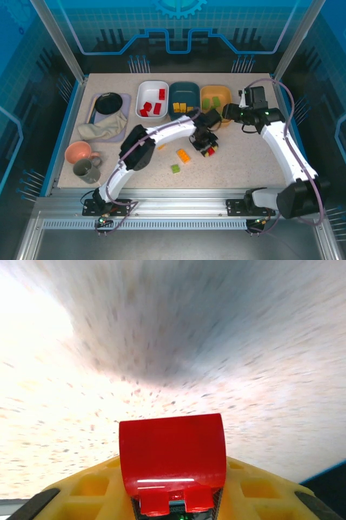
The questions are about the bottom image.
For the red lego located at (172, 455), the width is 1.2 inches.
The red lego located at (172, 455) sits 2.4 inches from the camera.
